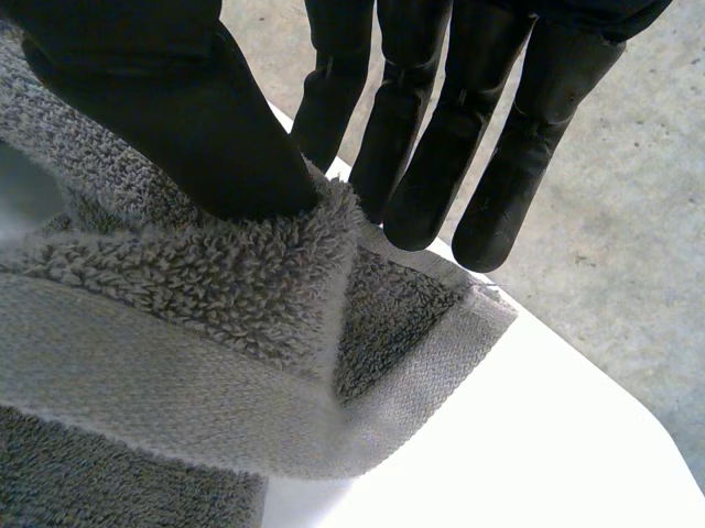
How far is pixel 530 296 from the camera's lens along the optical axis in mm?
648

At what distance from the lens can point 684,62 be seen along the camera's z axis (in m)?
0.522

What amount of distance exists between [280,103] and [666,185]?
0.576 metres

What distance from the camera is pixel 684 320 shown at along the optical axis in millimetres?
583

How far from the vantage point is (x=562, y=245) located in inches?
24.27

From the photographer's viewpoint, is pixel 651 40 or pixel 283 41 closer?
pixel 651 40

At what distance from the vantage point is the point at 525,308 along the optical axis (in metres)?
0.652

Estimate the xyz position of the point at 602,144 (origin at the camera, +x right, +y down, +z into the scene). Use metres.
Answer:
(0.336, -0.154, 0.571)

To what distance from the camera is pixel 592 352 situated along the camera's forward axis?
2.077 feet

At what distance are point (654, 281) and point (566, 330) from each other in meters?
0.132

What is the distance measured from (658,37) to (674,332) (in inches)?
15.13

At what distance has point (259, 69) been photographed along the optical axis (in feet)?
2.376

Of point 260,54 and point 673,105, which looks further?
point 260,54

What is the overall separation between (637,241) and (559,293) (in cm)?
12.2

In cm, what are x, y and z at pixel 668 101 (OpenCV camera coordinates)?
(39.9, -19.9, 53.6)

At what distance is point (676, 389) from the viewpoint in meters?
0.605
